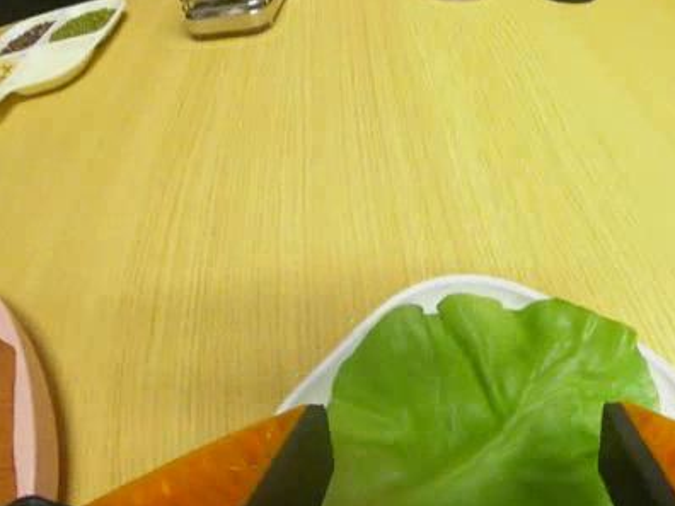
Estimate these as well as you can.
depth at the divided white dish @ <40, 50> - 0.440 meters
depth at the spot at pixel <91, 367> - 0.239 meters
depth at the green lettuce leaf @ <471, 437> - 0.167 meters
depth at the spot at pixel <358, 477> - 0.169 meters
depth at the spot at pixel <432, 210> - 0.266 meters
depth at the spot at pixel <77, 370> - 0.239 meters
